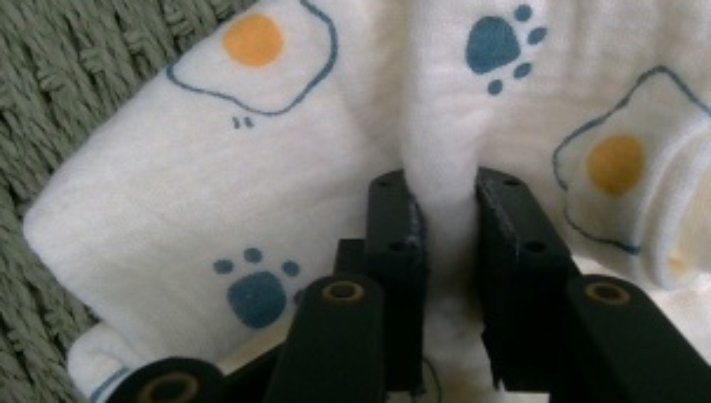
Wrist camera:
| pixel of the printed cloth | (x=512, y=76) |
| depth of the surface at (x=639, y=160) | 8.6 centimetres |
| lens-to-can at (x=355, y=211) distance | Not visible |
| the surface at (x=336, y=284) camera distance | 7.4 centimetres |
